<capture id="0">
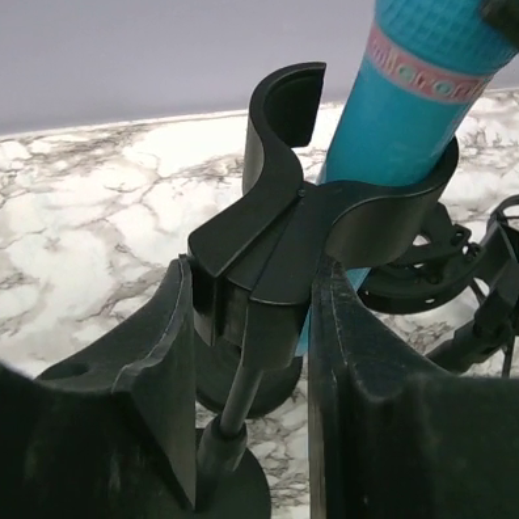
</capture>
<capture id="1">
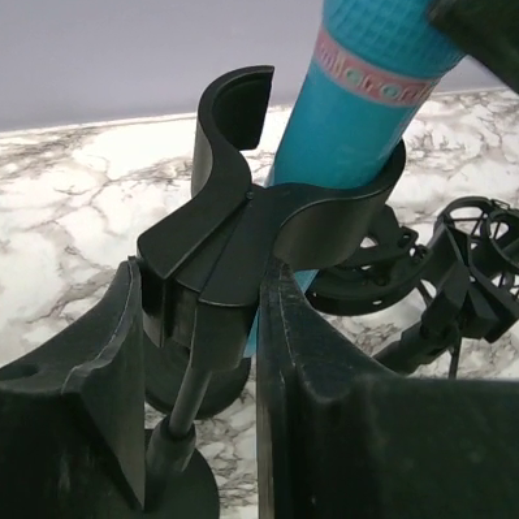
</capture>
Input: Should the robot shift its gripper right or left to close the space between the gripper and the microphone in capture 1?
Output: right
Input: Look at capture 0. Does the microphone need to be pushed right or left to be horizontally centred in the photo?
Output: left
